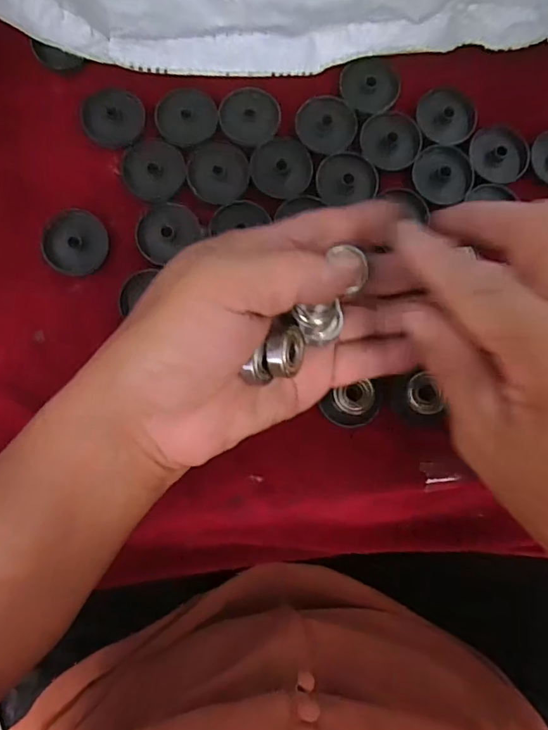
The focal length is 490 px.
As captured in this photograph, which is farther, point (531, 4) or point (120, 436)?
point (531, 4)

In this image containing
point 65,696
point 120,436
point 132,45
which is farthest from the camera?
point 65,696

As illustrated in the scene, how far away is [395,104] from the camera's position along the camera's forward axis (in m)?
0.269

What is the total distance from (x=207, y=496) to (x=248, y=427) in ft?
0.206

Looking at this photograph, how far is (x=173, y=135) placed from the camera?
0.261 meters

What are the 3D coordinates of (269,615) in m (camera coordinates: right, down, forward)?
(-0.003, 0.170, 0.332)

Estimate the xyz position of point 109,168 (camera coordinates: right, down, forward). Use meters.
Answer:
(-0.088, -0.105, 0.262)

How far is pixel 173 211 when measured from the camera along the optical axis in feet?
0.838

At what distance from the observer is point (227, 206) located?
0.255 m

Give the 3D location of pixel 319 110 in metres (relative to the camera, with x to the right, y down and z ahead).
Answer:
(0.025, -0.138, 0.266)

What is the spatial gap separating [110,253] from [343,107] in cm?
14.8

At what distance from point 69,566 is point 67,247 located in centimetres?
15.2

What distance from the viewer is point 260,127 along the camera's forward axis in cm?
26.3

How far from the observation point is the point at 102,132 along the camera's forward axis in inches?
10.23

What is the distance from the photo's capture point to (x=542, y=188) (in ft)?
0.886

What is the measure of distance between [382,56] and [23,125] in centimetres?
19.9

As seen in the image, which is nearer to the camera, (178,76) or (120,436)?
(120,436)

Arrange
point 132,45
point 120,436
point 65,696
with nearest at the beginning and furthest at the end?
point 120,436
point 132,45
point 65,696

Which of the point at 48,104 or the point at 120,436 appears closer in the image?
the point at 120,436

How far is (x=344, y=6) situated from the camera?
27.3 centimetres

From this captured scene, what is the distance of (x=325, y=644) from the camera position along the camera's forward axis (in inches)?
11.81

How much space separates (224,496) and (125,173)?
17.6 cm

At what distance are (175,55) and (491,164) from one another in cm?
18.1
